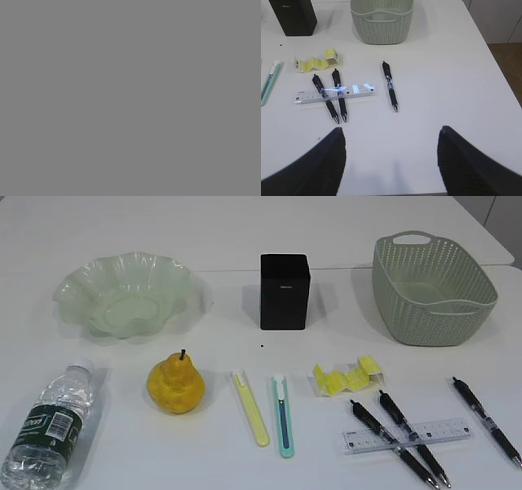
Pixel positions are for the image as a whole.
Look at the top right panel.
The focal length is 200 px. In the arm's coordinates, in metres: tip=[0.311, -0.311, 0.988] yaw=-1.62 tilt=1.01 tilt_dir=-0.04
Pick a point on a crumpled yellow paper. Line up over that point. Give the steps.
Crumpled yellow paper: at (316, 62)
Going straight down, the gripper lands at: (390, 187)
Gap right in the picture ≈ -0.171 m
Gap up in the picture ≈ 0.275 m
Picture right, in the arm's axes = (cos(yaw), sin(yaw)) = (cos(-1.62), sin(-1.62)) = (-0.049, -0.999)
Picture up, in the arm's axes = (-sin(yaw), cos(yaw)) = (0.999, -0.049)
Move = gap right · picture right + gap up · picture up = -0.171 · (-0.049, -0.999) + 0.275 · (0.999, -0.049) = (0.283, 0.157) m
New position = tip + move = (0.311, -0.311) + (0.283, 0.157) = (0.594, -0.154) m
Distance to move = √(0.283² + 0.157²) = 0.324 m
Already lined up (within 0.02 m)? 0.324 ≥ 0.02, so no
